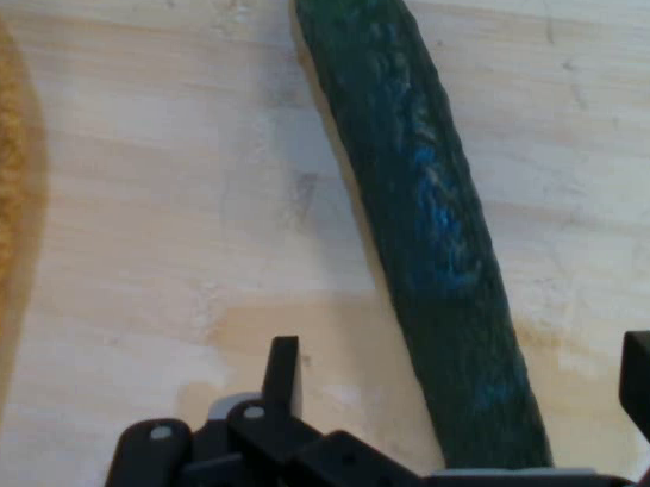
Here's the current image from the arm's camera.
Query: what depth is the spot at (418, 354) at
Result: 236 millimetres.
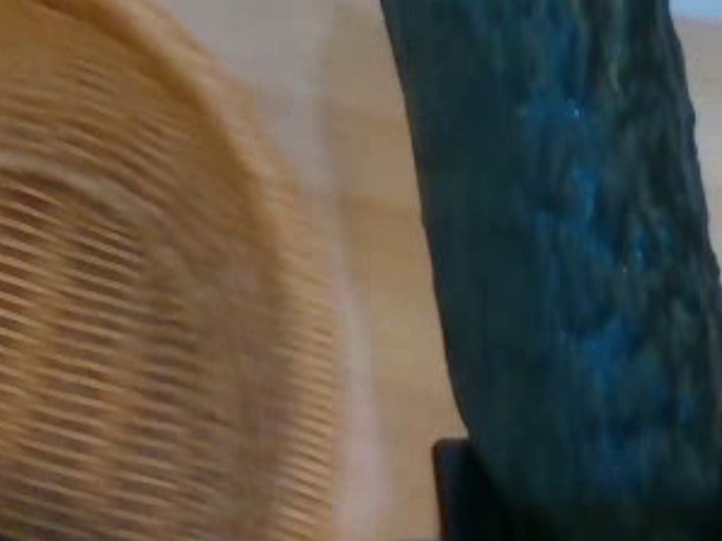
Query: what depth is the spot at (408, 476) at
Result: 393 millimetres.
